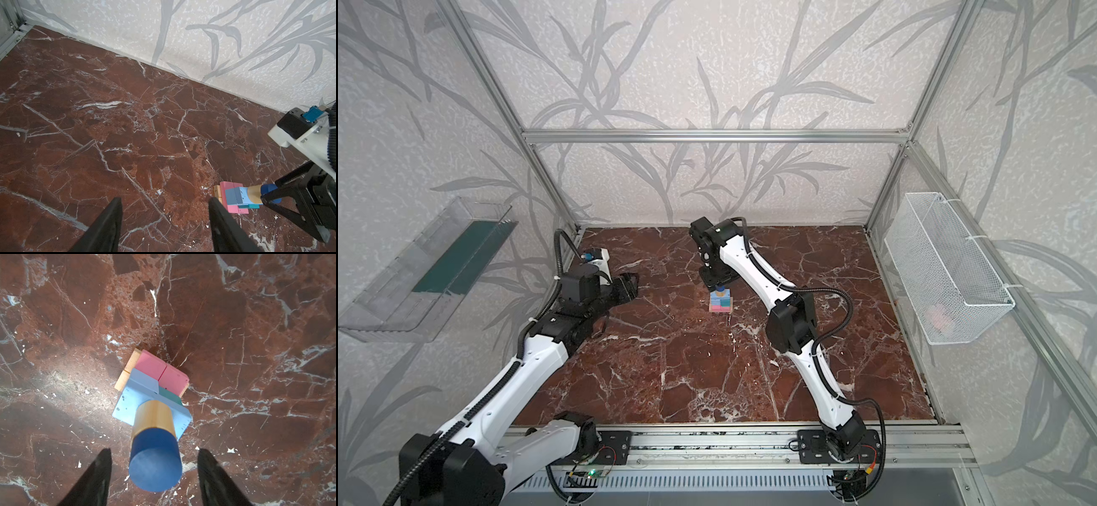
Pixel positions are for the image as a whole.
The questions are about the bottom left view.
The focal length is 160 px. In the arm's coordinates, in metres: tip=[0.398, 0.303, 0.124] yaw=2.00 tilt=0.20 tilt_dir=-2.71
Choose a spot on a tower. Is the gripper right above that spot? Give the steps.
Tower: pixel (140, 398)
Where the gripper would land: (150, 456)
Offset right in the picture ≈ -0.009 m
Offset up in the picture ≈ 0.016 m
Picture right, in the arm's axes = (cos(yaw), sin(yaw)) = (cos(2.00), sin(2.00)) = (-0.416, 0.909)
Picture up, in the arm's axes = (-sin(yaw), cos(yaw)) = (-0.909, -0.416)
Move = offset right × picture right + offset up × picture up = -0.009 × (-0.416, 0.909) + 0.016 × (-0.909, -0.416) = (-0.011, -0.015) m
Target = tip + move = (0.398, 0.303) + (-0.011, -0.015) = (0.387, 0.288) m
Length of the move = √((-0.011)² + (-0.015)²) = 0.019 m
Lined up (within 0.02 m)? 0.019 < 0.02, so yes
